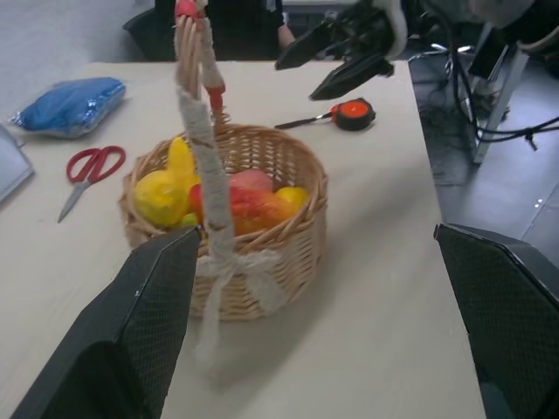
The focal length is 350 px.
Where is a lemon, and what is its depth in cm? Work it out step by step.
Pixel: (160, 194)
Edges: (138, 181), (184, 214)
Apparent size = √((184 − 138)² + (214 − 181)²) = 57 px
True size ≈ 5.4 cm
Depth = focal length × true size / apparent size = 350 × 5.4 / 57 = 33.2 cm
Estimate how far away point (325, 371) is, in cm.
27.2
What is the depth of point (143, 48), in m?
0.916
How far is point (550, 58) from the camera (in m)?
0.332
